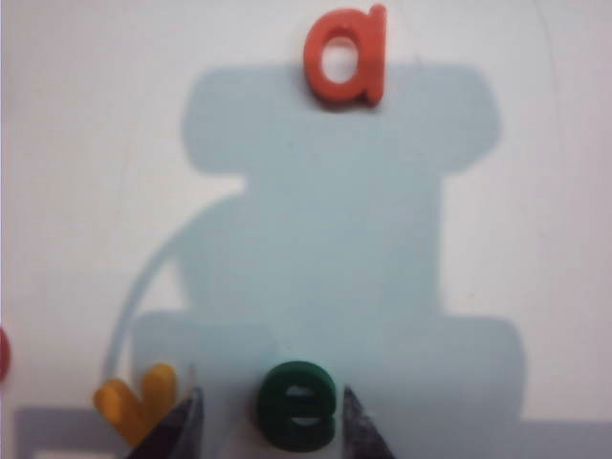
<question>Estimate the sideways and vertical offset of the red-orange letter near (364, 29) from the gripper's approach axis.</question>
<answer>2.1 cm right, 6.7 cm up</answer>
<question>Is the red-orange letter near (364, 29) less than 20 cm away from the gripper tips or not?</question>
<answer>yes</answer>
